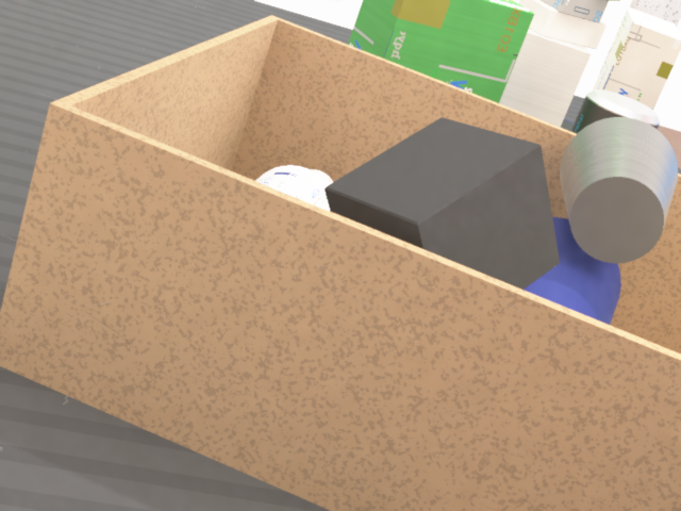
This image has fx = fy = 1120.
Let me check the distance from the cup at 618,187 to the box at 459,199. Round it. Answer: Straight line: 6 inches.
Let me check the distance from the surface at 540,97 to the surface at 394,481. Round it. Answer: Straight line: 27 inches.
Let me check the distance from the surface at 337,28 to the surface at 379,487. Round it. Answer: Straight line: 38 inches.
Let me check the distance from the surface at 317,177 to the surface at 552,166. Round it. Answer: Straight line: 6 inches.
please estimate depth for the box at 459,199
Round it. Answer: Roughly 17 inches from the viewpoint.
Along the viewing direction, how far away is the cup at 618,187? Round it. Answer: Maybe 22 inches.
